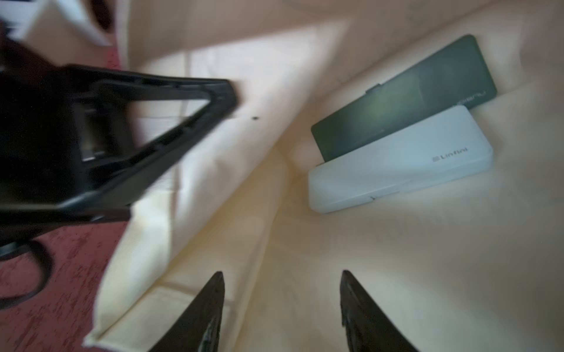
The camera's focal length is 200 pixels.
- To grab the dark green pencil case at [406, 94], do I steer left or right?
- Right
- Determine the axial distance between the fingertips and the dark green pencil case at [406, 94]. No need to be exact.
- About 8 in
